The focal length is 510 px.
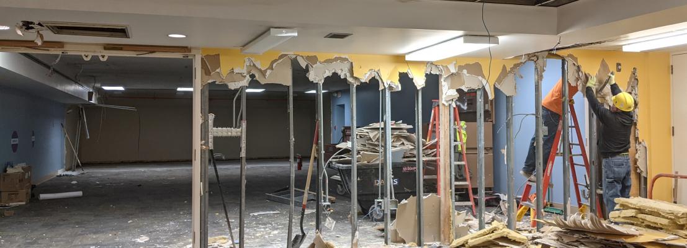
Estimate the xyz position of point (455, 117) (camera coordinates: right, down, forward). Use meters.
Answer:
(1.70, -0.10, 7.80)

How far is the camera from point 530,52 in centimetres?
524

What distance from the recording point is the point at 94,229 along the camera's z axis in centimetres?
664

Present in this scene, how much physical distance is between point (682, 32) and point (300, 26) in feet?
10.3

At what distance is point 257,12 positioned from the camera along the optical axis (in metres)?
3.49

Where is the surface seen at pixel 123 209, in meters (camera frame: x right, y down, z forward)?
(-3.47, 1.35, 8.09)

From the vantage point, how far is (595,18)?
12.6ft

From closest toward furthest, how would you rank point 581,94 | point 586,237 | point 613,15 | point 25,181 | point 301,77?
point 613,15, point 586,237, point 581,94, point 25,181, point 301,77

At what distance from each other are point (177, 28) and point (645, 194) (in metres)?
5.42

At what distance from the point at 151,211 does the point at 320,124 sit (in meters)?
4.24

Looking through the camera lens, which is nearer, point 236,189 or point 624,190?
point 624,190

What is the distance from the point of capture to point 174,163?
55.3ft

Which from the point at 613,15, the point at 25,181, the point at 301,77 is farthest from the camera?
the point at 301,77

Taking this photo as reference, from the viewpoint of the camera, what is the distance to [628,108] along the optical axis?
17.8ft

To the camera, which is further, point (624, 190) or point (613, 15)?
point (624, 190)

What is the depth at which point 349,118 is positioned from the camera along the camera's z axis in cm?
1539

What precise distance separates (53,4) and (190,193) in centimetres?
695

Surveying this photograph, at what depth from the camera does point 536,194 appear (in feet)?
18.3

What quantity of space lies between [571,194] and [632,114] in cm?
175

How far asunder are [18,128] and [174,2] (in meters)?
8.92

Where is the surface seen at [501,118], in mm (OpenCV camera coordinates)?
(2623, -98, 8523)

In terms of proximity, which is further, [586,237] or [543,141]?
[543,141]

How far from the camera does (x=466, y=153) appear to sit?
8461 mm
